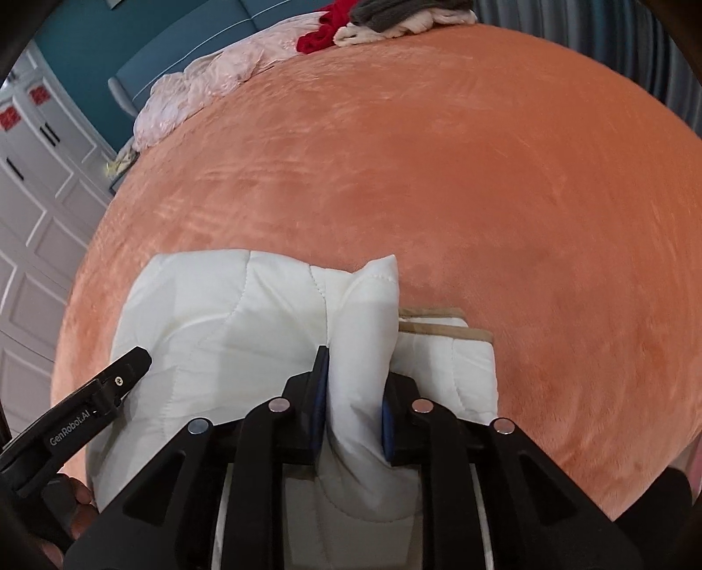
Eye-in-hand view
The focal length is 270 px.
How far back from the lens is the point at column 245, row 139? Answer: 41.8 centimetres
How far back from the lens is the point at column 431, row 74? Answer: 35.0 centimetres
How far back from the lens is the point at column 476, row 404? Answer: 9.3 centimetres
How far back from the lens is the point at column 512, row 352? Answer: 12.8 centimetres
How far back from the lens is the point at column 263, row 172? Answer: 31.6 centimetres
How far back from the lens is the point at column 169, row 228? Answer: 35.1 centimetres
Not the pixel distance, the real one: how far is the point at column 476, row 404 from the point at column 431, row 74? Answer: 49.7 centimetres
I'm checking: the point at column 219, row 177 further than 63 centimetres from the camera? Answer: no
